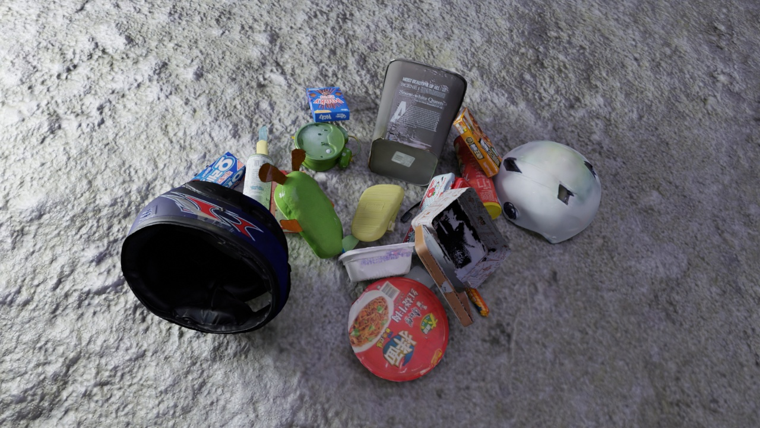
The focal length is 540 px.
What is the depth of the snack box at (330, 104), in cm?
133.5
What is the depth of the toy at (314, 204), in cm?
112.6
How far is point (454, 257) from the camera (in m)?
0.99
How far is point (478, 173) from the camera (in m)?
1.24
